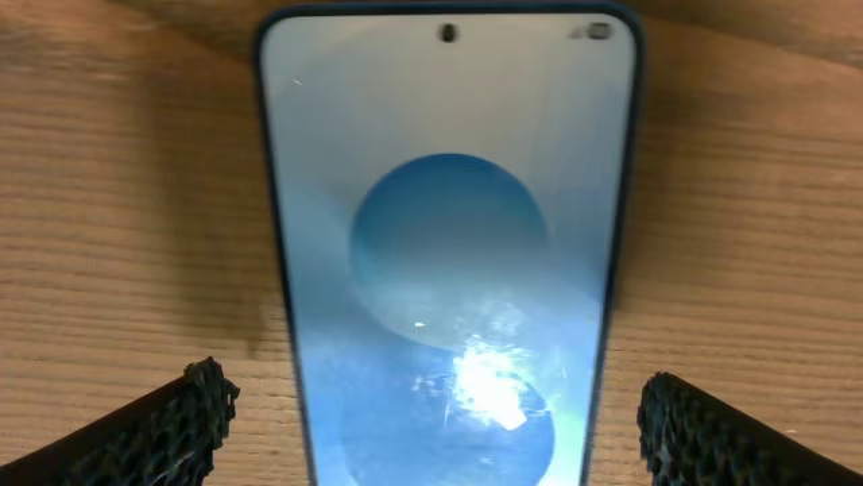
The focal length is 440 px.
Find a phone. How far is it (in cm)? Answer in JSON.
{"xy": [448, 110], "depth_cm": 8.6}
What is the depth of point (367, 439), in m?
0.112
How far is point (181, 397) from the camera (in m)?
0.083
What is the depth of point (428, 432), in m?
0.112
